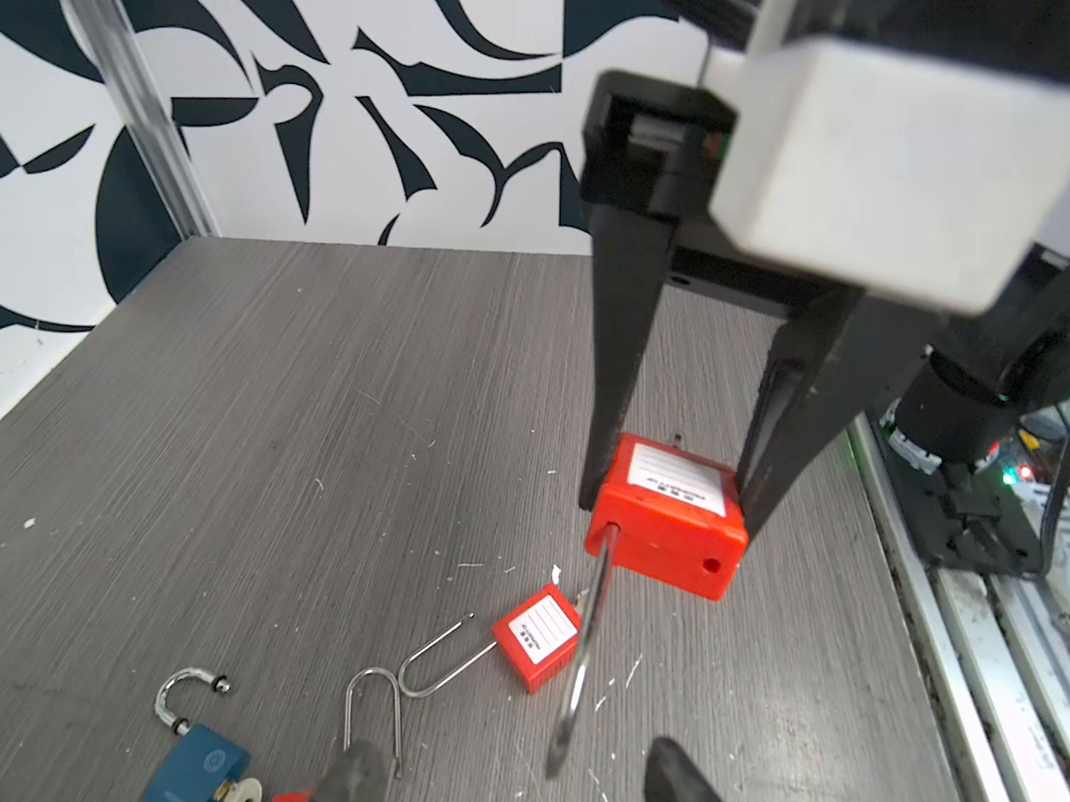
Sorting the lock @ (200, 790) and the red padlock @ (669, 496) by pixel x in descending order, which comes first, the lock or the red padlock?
the red padlock
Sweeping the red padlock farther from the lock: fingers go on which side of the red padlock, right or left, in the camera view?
left
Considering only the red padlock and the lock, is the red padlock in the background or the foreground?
the foreground
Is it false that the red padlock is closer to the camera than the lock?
no
